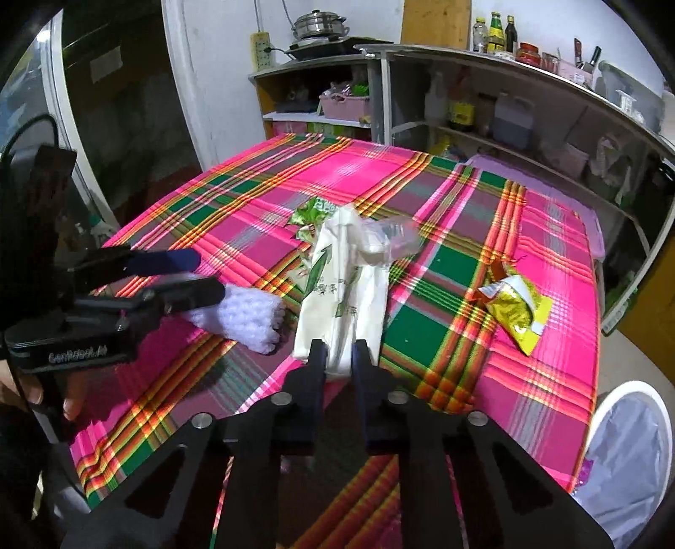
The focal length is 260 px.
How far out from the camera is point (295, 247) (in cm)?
22.7

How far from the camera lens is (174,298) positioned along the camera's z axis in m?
0.12

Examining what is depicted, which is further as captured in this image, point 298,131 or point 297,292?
point 298,131

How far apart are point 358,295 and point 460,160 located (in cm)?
110.7

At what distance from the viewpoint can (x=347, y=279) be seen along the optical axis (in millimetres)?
117

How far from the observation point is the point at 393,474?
0.10 m

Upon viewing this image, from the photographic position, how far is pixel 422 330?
160 millimetres

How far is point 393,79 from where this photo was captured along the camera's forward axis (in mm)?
680

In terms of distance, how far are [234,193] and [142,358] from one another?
0.800 ft

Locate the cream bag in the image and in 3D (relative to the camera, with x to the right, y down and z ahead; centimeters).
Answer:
(346, 292), at (0.5, 0.4, 11.6)

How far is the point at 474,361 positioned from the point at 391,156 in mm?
322

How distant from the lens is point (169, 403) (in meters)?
0.14

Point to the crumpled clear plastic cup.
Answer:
(388, 241)

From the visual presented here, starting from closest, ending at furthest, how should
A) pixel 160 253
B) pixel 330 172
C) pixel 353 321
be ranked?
pixel 353 321, pixel 160 253, pixel 330 172

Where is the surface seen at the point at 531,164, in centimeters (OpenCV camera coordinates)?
(75.1, -46.0, 70.6)

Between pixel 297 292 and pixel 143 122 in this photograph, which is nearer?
pixel 297 292

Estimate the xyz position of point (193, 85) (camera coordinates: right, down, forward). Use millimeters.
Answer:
(-655, -915, 794)

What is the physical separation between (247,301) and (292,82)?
1320 mm

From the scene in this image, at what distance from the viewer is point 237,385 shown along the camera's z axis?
145mm
